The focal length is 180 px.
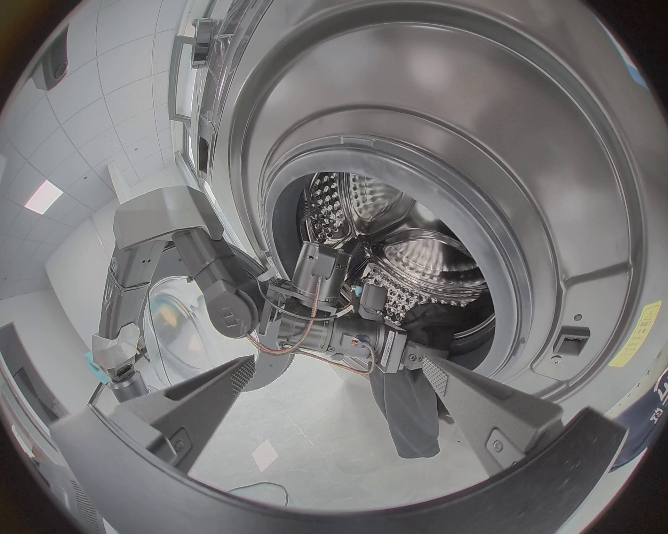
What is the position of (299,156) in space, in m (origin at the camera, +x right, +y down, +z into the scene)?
(-0.025, -0.079, 0.117)

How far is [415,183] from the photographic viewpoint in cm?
7.8

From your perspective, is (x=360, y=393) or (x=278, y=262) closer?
(x=278, y=262)

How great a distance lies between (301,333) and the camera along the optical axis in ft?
0.59

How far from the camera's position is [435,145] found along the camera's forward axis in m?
0.06

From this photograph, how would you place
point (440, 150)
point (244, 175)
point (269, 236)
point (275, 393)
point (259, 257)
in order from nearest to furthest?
point (440, 150) < point (244, 175) < point (269, 236) < point (259, 257) < point (275, 393)

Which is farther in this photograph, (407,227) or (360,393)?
(360,393)

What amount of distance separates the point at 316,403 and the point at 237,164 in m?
0.72

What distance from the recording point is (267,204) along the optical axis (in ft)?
0.62

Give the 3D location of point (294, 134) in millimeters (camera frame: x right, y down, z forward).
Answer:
(-29, -96, 112)

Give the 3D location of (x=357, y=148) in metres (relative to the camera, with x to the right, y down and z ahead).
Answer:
(0.012, -0.064, 0.087)

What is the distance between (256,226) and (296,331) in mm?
179

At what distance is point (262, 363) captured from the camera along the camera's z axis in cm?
38.0

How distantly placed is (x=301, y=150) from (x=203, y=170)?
29.5cm

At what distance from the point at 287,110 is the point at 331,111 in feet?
0.13

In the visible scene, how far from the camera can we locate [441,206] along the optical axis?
0.07m

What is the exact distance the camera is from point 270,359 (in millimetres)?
378

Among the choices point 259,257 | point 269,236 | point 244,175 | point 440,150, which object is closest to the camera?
point 440,150

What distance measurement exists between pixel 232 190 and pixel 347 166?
214mm

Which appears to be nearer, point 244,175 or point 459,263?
point 244,175

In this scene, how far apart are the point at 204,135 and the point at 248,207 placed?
12.4 centimetres

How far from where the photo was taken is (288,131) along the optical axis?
113mm

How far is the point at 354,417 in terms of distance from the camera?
18.11 inches
